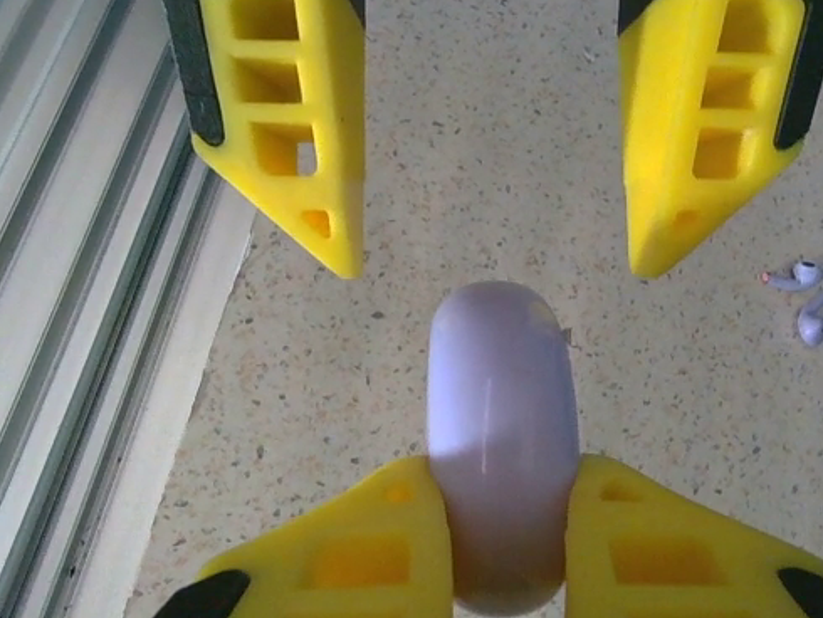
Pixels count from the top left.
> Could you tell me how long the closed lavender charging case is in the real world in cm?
4.5 centimetres
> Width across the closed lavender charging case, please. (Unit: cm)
1.9 centimetres
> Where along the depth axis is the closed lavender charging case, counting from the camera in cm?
8.0 centimetres
